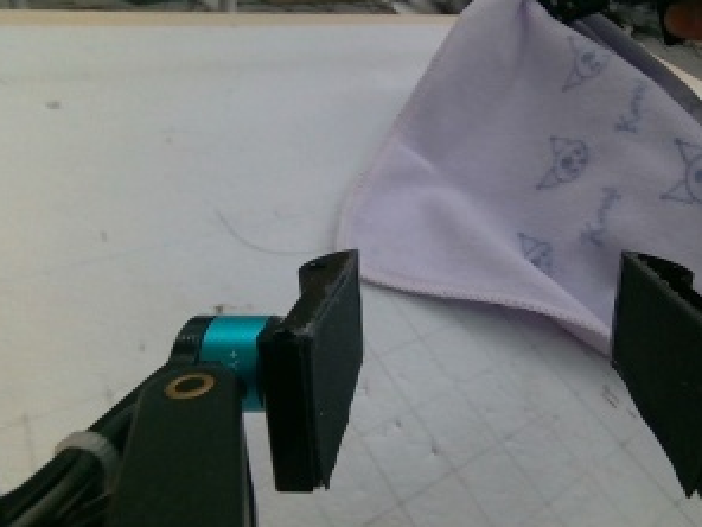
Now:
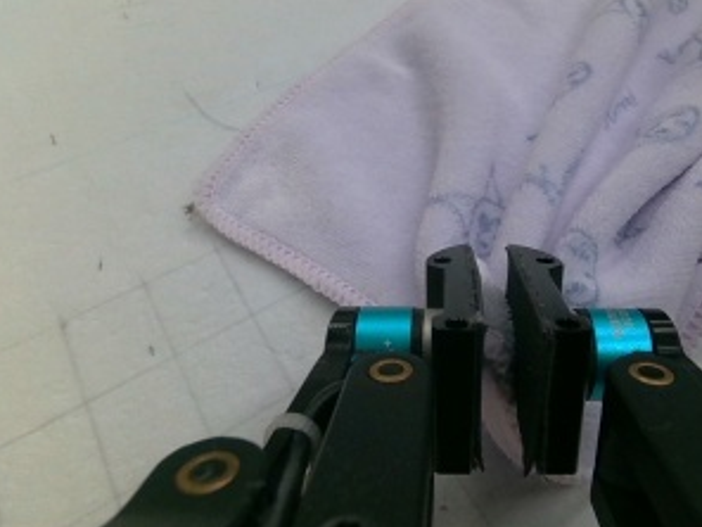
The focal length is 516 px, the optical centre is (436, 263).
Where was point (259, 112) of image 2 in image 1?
[278, 237]
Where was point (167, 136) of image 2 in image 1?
[201, 246]
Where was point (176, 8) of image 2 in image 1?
[211, 140]
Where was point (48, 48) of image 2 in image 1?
[102, 158]
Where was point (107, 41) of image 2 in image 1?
[153, 159]
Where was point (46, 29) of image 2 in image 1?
[100, 141]
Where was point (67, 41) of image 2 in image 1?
[118, 154]
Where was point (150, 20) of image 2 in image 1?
[189, 146]
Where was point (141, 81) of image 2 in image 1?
[180, 197]
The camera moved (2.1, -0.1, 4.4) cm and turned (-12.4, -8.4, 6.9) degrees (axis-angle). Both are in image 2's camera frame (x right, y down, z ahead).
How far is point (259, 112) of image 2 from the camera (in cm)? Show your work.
Match in image 1: (278, 237)
Lens distortion: small
Without the rotation = (278, 237) rotated by (12.4, 8.4, -6.9) degrees = (346, 140)
Disparity in x = 346 - 259 = 87 px
Pixels from centre = 346 - 436 = -90 px
Depth = (focal length * move right - pixels from centre * move ahead) / disparity = (516 * 2.1 - (-90) * 4.4) / 87 = (1083.6 - (-396)) / 87 = 1479.6 / 87 = 17.0 cm
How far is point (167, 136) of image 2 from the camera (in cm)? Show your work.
Match in image 1: (201, 246)
Lens distortion: small
Without the rotation = (201, 246) rotated by (12.4, 8.4, -6.9) degrees = (276, 159)
Disparity in x = 276 - 167 = 109 px
Pixels from centre = 276 - 436 = -160 px
Depth = (focal length * move right - pixels from centre * move ahead) / disparity = (516 * 2.1 - (-160) * 4.4) / 109 = (1083.6 - (-704)) / 109 = 1787.6 / 109 = 16.4 cm
